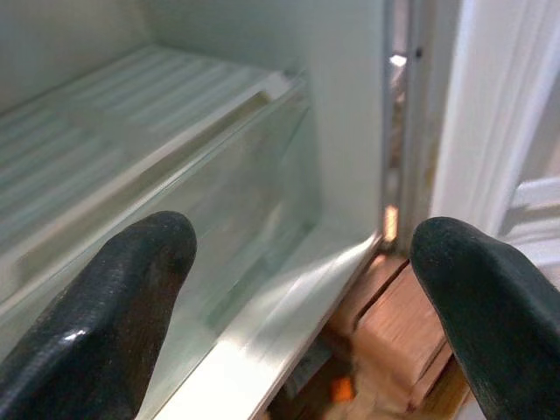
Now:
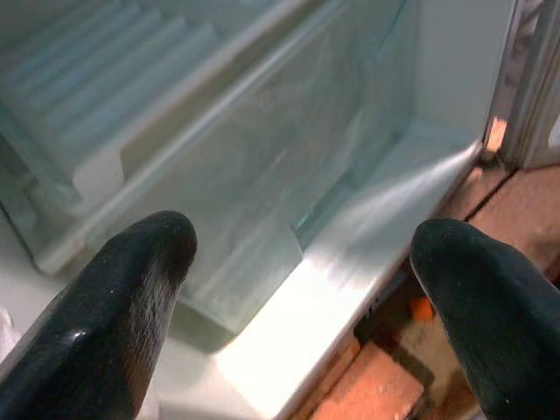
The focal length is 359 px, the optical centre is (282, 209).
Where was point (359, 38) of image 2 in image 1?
[262, 152]
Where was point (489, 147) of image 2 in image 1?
[387, 237]
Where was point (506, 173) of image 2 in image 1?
[403, 261]
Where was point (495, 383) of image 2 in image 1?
on the gripper
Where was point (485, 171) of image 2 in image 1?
[386, 258]
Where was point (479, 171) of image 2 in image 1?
[382, 258]
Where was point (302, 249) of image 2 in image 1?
[216, 336]
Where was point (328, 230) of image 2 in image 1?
[242, 315]
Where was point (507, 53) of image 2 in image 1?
[385, 167]
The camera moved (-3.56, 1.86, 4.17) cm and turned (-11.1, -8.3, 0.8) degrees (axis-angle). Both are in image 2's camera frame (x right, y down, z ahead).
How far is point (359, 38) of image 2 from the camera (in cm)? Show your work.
In image 1: (262, 152)
Lens distortion: small
With the camera's turn undone = (262, 152) rotated by (11.1, 8.3, -0.8) degrees = (313, 77)
Shift in x = 313 - 359 = -46 px
Pixels from centre = 313 - 282 = 31 px
Depth = (focal length * move right - pixels from centre * move ahead) / shift = (359 * (-3.56) - 31 * 4.17) / (-46) = (-1278.04 - 129.27) / (-46) = -1407.31 / (-46) = 30.6 cm
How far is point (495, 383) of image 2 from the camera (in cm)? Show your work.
In image 1: it moves with the camera, so can't triangulate
Depth ~ 6.8 cm
